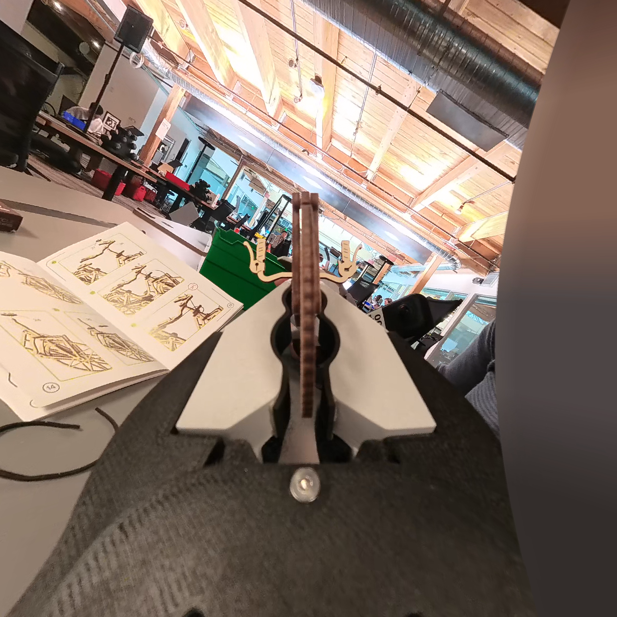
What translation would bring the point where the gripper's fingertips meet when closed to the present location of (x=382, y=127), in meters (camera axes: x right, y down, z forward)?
(1.242, -3.039, 4.207)

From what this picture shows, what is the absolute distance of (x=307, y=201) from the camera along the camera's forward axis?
0.303 ft

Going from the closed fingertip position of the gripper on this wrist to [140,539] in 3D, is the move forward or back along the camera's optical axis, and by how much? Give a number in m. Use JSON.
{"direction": "back", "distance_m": 0.109}

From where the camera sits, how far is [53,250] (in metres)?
0.270

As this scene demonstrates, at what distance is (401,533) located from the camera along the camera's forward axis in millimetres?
44

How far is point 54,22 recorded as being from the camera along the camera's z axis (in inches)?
193.57

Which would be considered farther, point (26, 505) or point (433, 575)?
point (26, 505)

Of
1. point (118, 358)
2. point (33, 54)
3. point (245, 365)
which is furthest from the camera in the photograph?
point (33, 54)

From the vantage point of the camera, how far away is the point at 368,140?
4.912 meters

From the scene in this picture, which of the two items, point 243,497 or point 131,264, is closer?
point 243,497

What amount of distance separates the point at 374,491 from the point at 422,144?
522.7 centimetres

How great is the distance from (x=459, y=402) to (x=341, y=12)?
3.043 m

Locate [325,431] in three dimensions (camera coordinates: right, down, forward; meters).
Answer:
(0.015, 0.110, 0.232)

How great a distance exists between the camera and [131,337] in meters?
0.211

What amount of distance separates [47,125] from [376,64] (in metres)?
3.559

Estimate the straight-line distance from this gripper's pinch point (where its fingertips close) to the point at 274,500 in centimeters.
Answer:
11.6

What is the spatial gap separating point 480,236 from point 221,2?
561.6 cm

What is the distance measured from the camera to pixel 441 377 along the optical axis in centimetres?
7.8

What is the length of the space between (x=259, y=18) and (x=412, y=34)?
117.39 inches

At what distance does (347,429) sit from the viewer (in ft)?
0.233

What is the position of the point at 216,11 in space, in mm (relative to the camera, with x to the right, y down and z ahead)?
(-1459, -4724, 4116)

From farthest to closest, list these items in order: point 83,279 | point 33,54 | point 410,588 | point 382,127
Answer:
point 382,127 → point 33,54 → point 83,279 → point 410,588

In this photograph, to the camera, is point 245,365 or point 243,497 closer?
point 243,497

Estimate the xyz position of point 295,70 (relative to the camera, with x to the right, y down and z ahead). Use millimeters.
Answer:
(-220, -3921, 4271)

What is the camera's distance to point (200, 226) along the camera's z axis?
439.1 centimetres

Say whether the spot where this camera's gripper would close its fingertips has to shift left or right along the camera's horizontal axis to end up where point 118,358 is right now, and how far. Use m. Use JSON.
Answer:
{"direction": "left", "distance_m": 0.128}

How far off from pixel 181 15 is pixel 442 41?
5527mm
